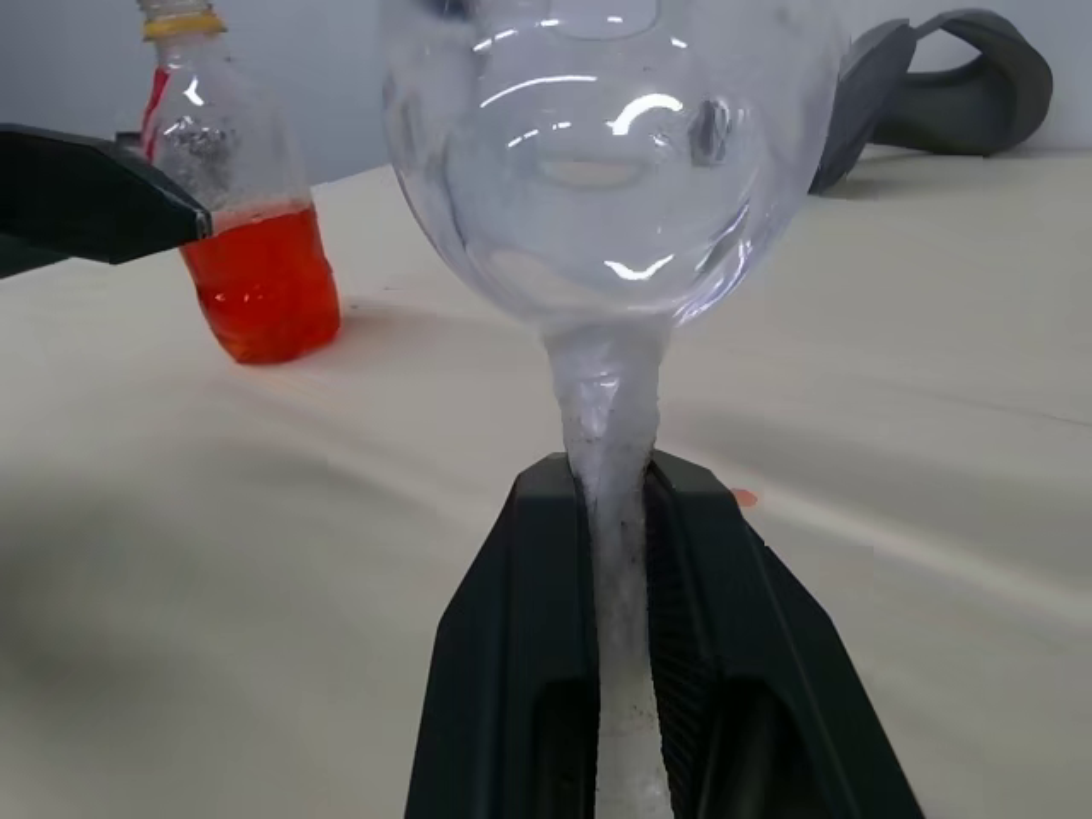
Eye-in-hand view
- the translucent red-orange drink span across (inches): 2.5
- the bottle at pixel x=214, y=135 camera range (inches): 11.4
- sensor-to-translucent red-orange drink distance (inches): 12.4
